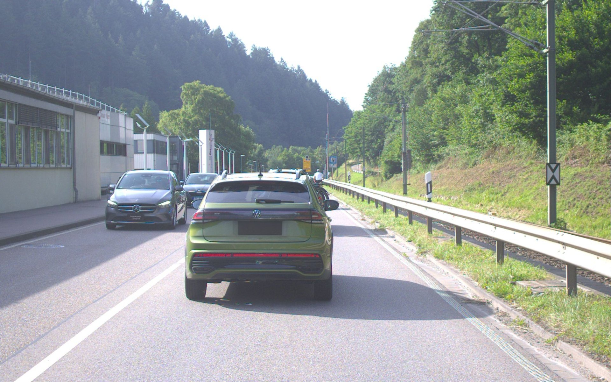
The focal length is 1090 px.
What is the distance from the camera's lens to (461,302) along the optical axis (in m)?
13.0

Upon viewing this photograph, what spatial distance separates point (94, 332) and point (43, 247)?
1178 centimetres

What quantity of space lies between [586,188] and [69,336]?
3842 cm

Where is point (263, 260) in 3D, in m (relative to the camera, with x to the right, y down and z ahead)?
(-0.43, 0.78, 11.66)

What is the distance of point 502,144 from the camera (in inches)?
3063

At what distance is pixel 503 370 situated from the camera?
8.51 meters

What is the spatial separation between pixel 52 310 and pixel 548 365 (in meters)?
5.64

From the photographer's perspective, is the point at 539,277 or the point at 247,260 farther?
the point at 539,277

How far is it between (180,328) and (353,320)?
1.91 metres

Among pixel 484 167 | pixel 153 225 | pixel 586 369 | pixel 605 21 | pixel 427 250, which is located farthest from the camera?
pixel 484 167

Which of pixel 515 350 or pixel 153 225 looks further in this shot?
pixel 153 225

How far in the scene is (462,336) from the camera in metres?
10.2

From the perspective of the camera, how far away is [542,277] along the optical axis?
44.8ft

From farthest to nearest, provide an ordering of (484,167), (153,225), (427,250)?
(484,167) → (153,225) → (427,250)

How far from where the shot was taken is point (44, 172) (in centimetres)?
3904

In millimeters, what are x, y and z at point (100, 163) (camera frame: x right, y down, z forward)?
(-9182, -1063, 49203)

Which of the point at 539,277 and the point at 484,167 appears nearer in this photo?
the point at 539,277

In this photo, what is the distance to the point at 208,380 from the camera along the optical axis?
8107 mm

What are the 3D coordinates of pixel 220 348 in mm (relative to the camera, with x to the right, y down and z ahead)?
(-722, 1393, 9487)

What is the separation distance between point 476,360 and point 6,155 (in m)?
27.3

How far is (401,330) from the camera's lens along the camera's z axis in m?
10.7

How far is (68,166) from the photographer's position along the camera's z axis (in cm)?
4245

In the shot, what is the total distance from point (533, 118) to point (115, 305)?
5104 cm
